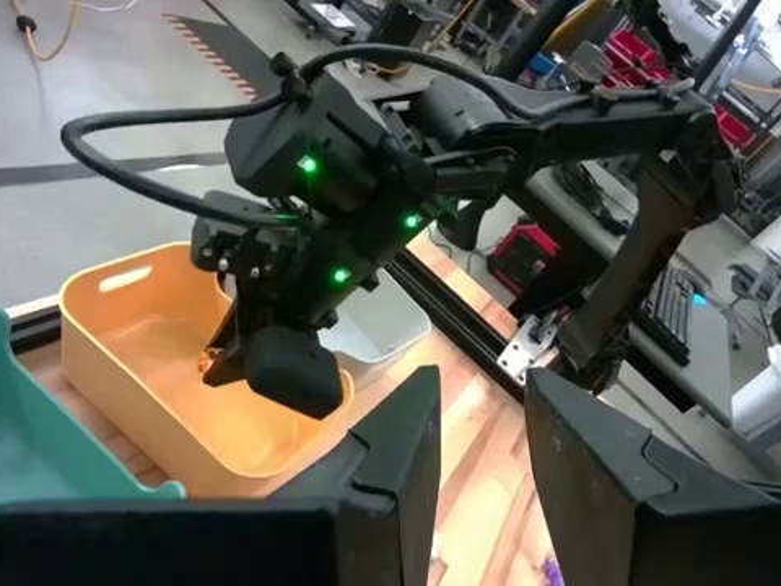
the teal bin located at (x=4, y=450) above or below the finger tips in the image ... below
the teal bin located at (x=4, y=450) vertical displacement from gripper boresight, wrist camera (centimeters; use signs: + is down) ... +15.1
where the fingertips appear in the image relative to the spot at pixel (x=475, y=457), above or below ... above
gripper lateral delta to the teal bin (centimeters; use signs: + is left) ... +29.0
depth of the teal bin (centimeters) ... 33.6
